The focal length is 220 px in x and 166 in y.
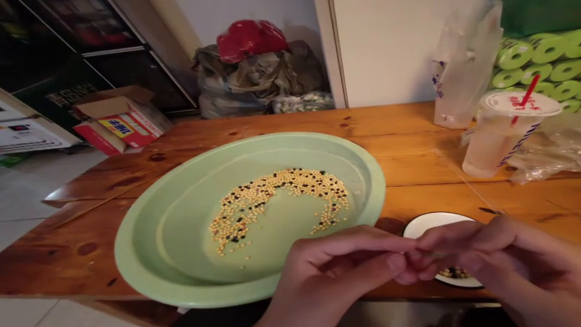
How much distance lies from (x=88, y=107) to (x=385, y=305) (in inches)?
77.01

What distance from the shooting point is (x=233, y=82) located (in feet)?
4.386

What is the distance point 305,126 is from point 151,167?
0.427 m

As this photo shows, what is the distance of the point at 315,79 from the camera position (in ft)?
4.256

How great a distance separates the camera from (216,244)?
15.12 inches

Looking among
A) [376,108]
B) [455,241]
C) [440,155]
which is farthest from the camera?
[376,108]

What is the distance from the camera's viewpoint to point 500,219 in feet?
0.360

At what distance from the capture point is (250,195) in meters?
0.461

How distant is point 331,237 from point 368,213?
0.111 metres

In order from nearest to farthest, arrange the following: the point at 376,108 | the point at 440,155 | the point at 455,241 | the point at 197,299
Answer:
the point at 455,241
the point at 197,299
the point at 440,155
the point at 376,108

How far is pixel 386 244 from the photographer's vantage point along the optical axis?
0.131 m

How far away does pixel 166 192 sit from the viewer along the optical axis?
39.6cm

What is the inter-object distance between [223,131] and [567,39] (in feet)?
2.771

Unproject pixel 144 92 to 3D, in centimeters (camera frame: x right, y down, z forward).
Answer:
(-94.2, -62.6, 177.7)

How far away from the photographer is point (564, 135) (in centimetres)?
32.0

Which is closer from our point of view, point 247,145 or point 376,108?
point 247,145

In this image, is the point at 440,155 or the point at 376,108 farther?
the point at 376,108

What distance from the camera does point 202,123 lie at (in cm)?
88.0

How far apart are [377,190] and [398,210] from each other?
0.385 feet

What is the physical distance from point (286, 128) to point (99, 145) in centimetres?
169.7

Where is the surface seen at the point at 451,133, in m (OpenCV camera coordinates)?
(0.385, -0.098, 0.466)

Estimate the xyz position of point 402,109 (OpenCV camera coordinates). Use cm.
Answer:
(33.2, -21.4, 61.1)
